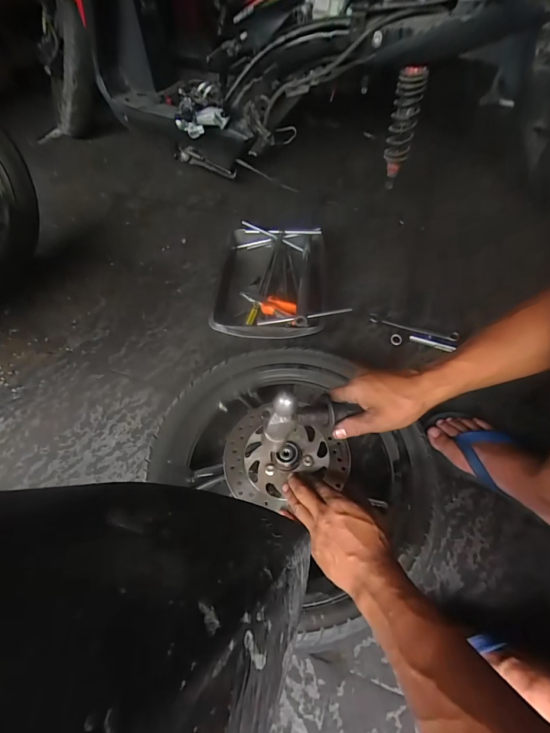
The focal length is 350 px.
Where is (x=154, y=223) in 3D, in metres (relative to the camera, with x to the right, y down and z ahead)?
(-0.336, -0.400, 0.990)

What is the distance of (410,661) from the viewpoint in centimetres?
28.5

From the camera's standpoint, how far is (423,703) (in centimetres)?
26.2

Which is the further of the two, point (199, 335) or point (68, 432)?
point (199, 335)

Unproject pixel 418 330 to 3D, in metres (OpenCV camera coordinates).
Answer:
(0.299, -0.076, 0.740)

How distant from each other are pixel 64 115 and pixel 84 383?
1063 mm

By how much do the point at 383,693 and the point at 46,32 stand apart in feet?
6.106

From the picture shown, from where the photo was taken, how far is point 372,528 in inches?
15.58

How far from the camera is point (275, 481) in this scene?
0.508m

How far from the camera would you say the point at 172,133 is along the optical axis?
1.027 metres

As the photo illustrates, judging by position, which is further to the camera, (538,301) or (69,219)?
(69,219)

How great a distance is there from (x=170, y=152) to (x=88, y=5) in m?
0.390

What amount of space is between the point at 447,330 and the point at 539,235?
394mm

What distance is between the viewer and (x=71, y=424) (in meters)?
0.664

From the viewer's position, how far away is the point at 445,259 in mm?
886

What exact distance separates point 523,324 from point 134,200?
3.516ft

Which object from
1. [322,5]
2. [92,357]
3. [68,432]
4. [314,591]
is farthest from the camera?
[322,5]

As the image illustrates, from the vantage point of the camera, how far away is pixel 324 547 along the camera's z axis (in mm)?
409

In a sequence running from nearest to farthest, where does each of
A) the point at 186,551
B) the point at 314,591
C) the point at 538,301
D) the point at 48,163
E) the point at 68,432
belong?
the point at 186,551
the point at 538,301
the point at 314,591
the point at 68,432
the point at 48,163

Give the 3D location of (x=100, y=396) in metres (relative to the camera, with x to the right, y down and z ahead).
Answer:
(-0.342, 0.059, 0.691)

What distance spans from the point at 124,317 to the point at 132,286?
0.362ft

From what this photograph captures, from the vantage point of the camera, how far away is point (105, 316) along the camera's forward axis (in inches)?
32.03

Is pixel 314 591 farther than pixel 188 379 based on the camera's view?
No
